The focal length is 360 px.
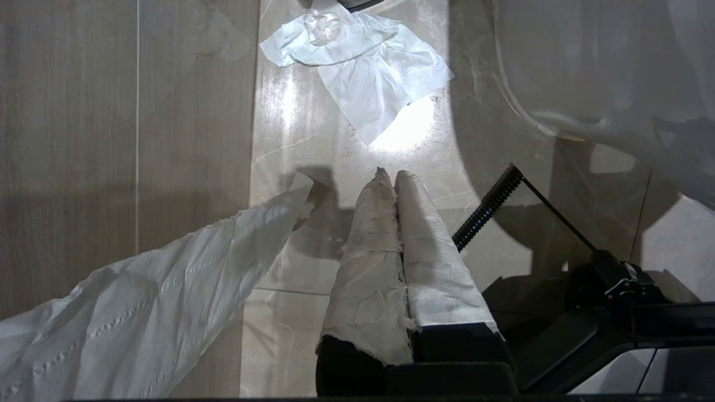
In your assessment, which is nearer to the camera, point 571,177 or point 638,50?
point 638,50

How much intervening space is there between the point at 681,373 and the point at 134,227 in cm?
48.0

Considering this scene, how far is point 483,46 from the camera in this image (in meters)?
0.520

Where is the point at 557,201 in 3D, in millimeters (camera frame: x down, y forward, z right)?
(-7, 554, 304)

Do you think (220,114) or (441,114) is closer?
(220,114)

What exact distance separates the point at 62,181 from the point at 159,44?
5.44 inches

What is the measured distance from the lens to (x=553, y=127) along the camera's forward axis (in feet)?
1.710

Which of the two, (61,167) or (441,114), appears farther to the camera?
(441,114)

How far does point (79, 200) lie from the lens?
0.221m

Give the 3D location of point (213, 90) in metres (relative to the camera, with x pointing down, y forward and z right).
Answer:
(-0.126, 0.393, -0.157)

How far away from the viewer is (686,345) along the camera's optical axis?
0.317 meters

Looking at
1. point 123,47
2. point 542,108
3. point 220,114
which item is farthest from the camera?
point 542,108

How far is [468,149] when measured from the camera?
0.543m

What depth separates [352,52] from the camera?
514 millimetres

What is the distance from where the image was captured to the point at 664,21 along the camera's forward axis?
0.747 feet

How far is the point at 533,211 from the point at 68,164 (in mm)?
559

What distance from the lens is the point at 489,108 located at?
0.534 metres

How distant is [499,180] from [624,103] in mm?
239

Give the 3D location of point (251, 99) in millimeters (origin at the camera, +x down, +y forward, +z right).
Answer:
(-153, 519, -153)

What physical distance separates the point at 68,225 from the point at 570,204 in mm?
602

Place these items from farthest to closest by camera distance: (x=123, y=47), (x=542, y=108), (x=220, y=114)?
(x=542, y=108) → (x=220, y=114) → (x=123, y=47)

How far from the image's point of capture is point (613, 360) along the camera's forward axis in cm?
31.9

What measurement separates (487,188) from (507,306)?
19.6 centimetres
